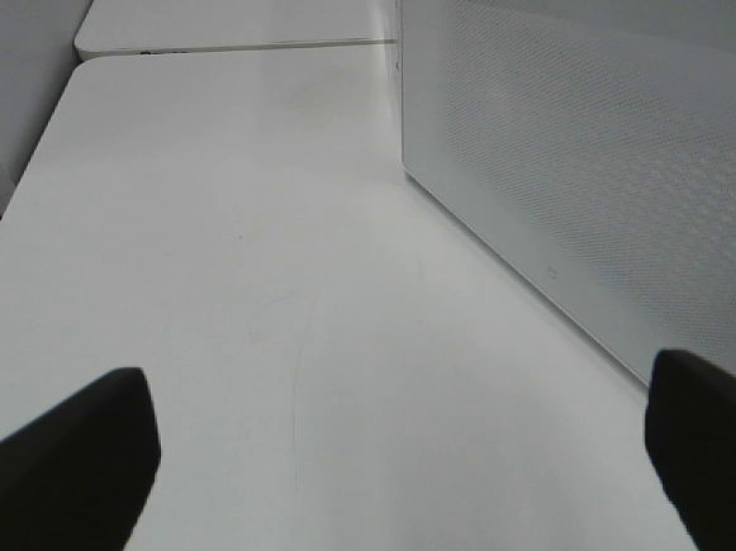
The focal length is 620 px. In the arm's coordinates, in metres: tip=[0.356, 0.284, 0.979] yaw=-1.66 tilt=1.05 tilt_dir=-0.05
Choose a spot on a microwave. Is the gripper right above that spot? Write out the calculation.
Microwave: at (617, 142)
Going straight down, the gripper lands: below the image
Gap right in the image ≈ 0.109 m
Gap up in the image ≈ 0.213 m
Image right, in the arm's axes = (cos(yaw), sin(yaw)) = (cos(-1.66), sin(-1.66)) = (-0.089, -0.996)
Image up, in the arm's axes = (-sin(yaw), cos(yaw)) = (0.996, -0.089)
Move = gap right * image right + gap up * image up = 0.109 * (-0.089, -0.996) + 0.213 * (0.996, -0.089) = (0.202, -0.128) m
Goal = tip + move = (0.356, 0.284) + (0.202, -0.128) = (0.558, 0.156) m
Length of the move = sqrt(0.202^2 + (-0.128)^2) = 0.239 m
Lined up (within 0.02 m)? 0.239 >= 0.02, so no
